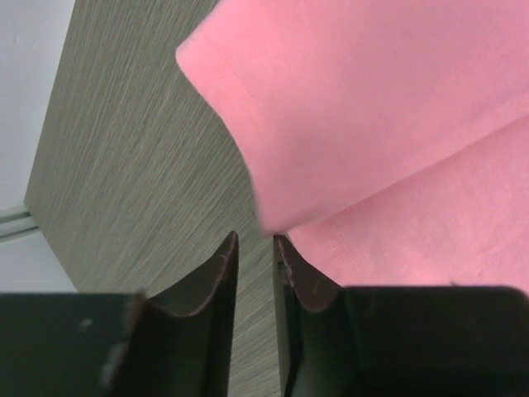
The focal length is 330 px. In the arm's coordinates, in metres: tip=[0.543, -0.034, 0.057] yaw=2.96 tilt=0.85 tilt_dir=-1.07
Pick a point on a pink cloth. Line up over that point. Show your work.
Pink cloth: pixel (375, 117)
Spot straight below the gripper: (291, 222)
Gap right in the image ≈ 0.040 m
Gap up in the image ≈ 0.055 m
Image right, in the arm's axes = (cos(yaw), sin(yaw)) = (cos(2.96), sin(2.96)) = (-0.984, 0.181)
Image up, in the arm's axes = (-sin(yaw), cos(yaw)) = (-0.181, -0.984)
Move = gap right * image right + gap up * image up = 0.040 * (-0.984, 0.181) + 0.055 * (-0.181, -0.984) = (-0.049, -0.047) m
New position = tip + move = (0.543, -0.034) + (-0.049, -0.047) = (0.494, -0.081) m
Distance to move = sqrt((-0.049)^2 + (-0.047)^2) = 0.068 m
Lined up before moving (within 0.02 m)? 0.068 >= 0.02, so no
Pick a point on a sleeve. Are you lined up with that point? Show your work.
Sleeve: pixel (340, 98)
Spot straight below the gripper: (291, 222)
Gap right in the image ≈ 0.024 m
Gap up in the image ≈ 0.063 m
Image right, in the arm's axes = (cos(yaw), sin(yaw)) = (cos(2.96), sin(2.96)) = (-0.984, 0.181)
Image up, in the arm's axes = (-sin(yaw), cos(yaw)) = (-0.181, -0.984)
Move = gap right * image right + gap up * image up = 0.024 * (-0.984, 0.181) + 0.063 * (-0.181, -0.984) = (-0.035, -0.058) m
New position = tip + move = (0.543, -0.034) + (-0.035, -0.058) = (0.508, -0.092) m
Distance to move = sqrt((-0.035)^2 + (-0.058)^2) = 0.068 m
Lined up (within 0.02 m)? 0.068 >= 0.02, so no
